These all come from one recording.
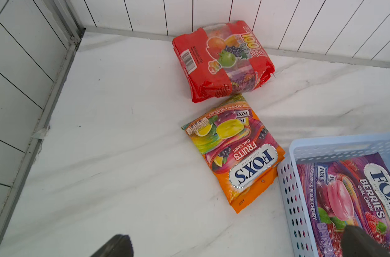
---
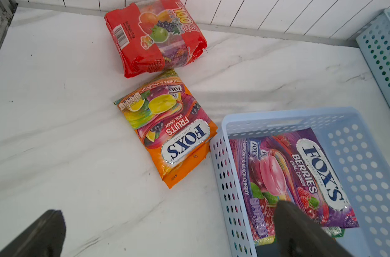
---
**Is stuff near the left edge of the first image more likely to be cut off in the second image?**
Yes.

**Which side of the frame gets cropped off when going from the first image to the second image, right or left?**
Left.

